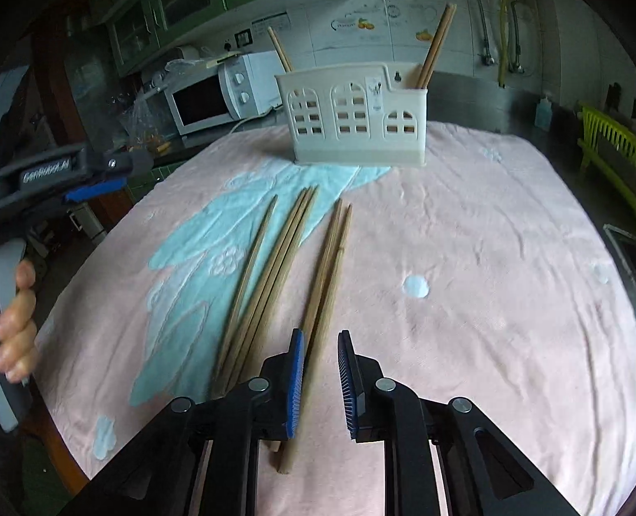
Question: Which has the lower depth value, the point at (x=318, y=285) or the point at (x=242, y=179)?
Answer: point at (x=318, y=285)

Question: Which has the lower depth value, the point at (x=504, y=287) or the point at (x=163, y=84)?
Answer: point at (x=504, y=287)

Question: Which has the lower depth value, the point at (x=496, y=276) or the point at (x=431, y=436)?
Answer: point at (x=431, y=436)

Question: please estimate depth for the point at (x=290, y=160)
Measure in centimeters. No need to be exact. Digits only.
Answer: 39

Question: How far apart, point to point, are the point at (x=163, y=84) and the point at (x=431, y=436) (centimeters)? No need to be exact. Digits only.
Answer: 123

